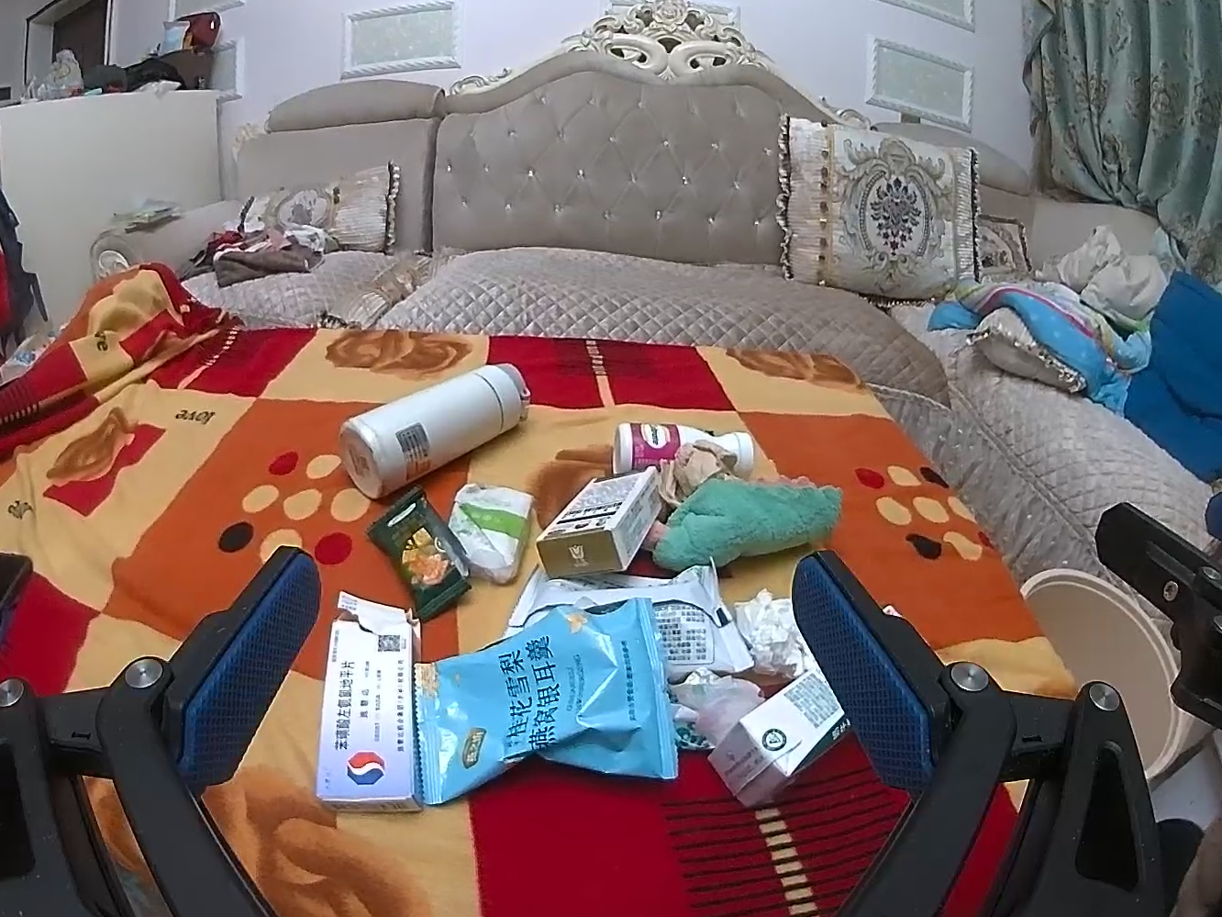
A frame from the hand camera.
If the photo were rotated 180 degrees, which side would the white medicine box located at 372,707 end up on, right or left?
right
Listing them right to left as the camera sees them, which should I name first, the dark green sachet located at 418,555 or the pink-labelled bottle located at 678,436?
the pink-labelled bottle
